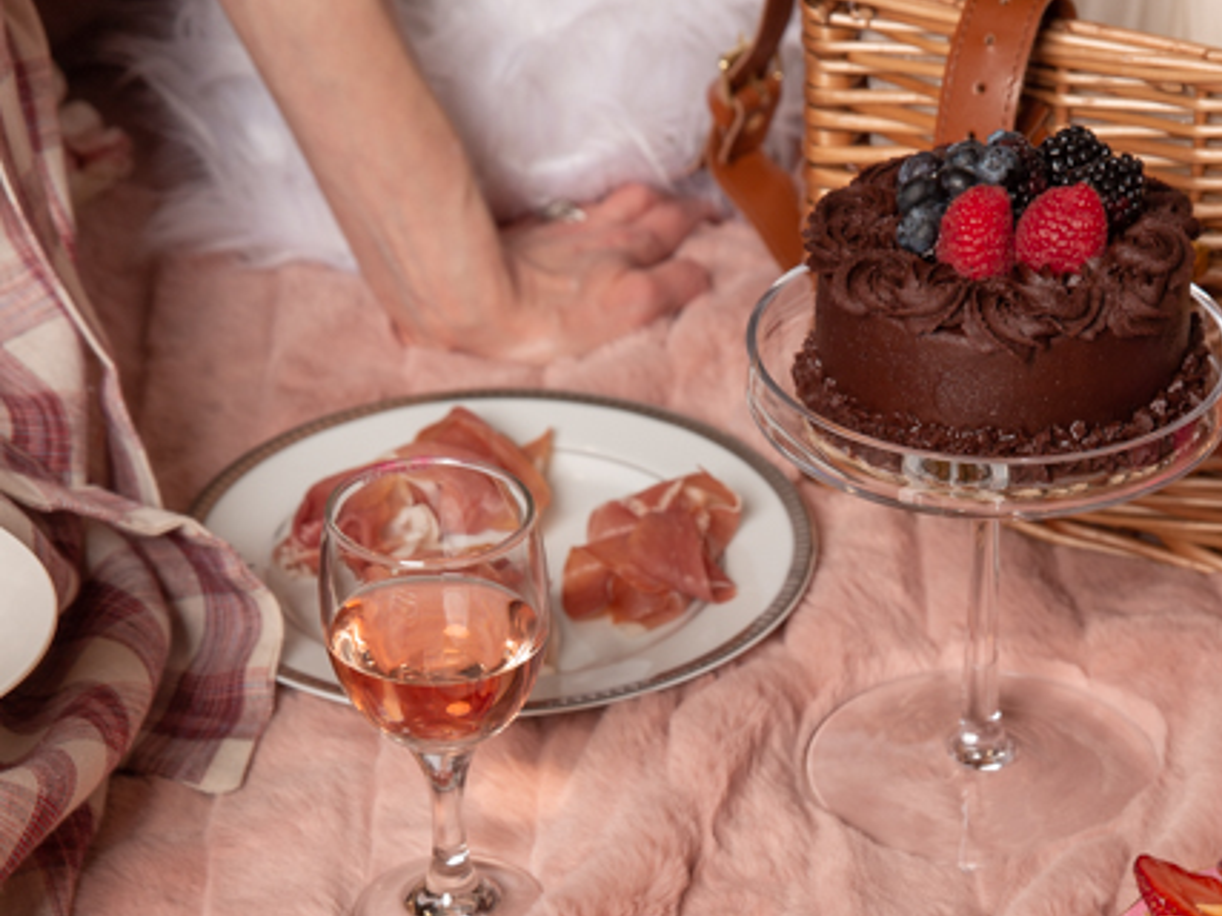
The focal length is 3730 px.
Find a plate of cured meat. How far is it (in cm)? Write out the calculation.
Pixel: (608, 528)
Edge pixels: (207, 488), (808, 562)
Span in pixels = √((808 - 207)² + (562 - 488)²) = 606 px
Physical span ≈ 22.1 cm
Depth = focal length · physical span / span in pixels = 3730 · 22.1 / 606 = 136.0 cm
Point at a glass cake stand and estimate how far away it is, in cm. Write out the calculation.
Pixel: (977, 719)
Edge pixels: (799, 267), (988, 857)
Span in pixels = √((988 - 799)² + (857 - 267)²) = 620 px
Physical span ≈ 20.8 cm
Depth = focal length · physical span / span in pixels = 3730 · 20.8 / 620 = 125.1 cm
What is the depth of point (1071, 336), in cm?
110.4
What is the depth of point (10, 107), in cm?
127.7
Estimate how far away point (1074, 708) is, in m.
1.304
